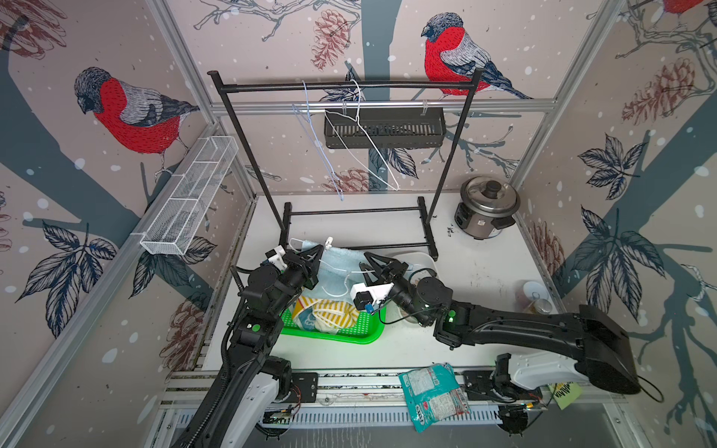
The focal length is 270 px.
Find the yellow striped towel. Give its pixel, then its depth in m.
(335, 315), 0.819 m
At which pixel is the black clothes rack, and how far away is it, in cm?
(344, 78), 91.2 cm
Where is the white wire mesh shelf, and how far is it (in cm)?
(171, 230), 71.7 cm
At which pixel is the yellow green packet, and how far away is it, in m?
(565, 394), 0.730 m
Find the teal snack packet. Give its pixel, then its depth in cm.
(434, 394), 70.7 cm
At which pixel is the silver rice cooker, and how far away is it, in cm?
(489, 204), 94.5 cm
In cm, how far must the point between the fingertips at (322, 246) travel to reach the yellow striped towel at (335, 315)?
23.6
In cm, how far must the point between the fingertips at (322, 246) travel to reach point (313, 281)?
9.7
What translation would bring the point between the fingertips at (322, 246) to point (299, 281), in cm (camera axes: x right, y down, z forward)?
-4.0, 7.0, -9.0
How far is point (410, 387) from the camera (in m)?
0.736
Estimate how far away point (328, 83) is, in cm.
64.9
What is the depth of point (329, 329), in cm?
82.2
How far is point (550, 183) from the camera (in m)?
0.991
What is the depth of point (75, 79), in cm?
54.1
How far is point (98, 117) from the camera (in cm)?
58.6
